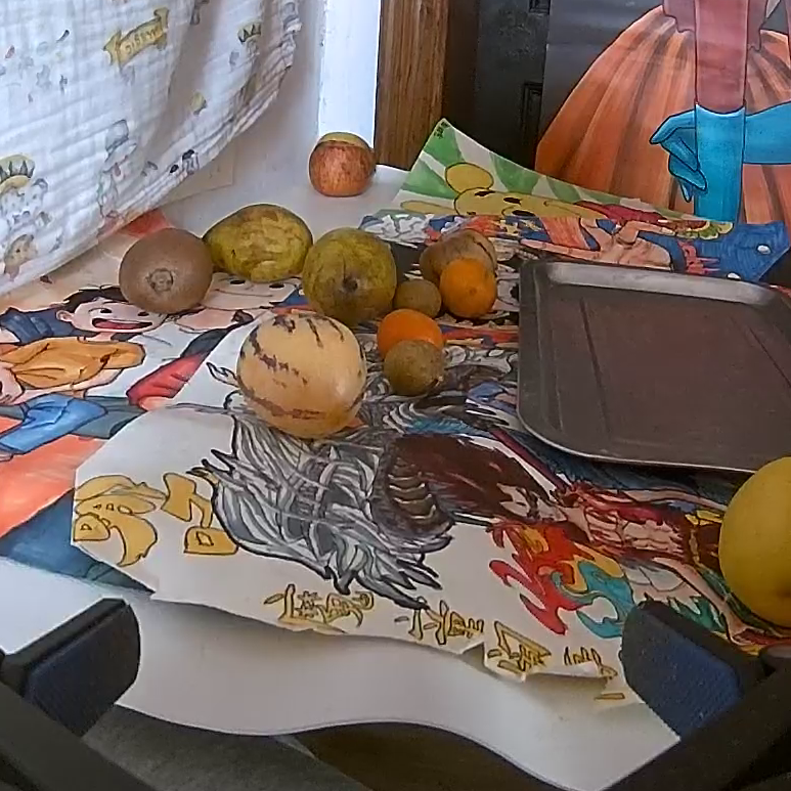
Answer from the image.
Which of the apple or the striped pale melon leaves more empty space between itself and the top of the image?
the striped pale melon
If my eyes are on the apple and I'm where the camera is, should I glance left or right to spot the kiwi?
left
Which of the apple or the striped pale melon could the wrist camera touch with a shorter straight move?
the striped pale melon
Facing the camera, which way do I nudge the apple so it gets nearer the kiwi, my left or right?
right
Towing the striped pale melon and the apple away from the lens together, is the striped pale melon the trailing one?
yes
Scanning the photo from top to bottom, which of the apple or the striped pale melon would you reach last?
the striped pale melon
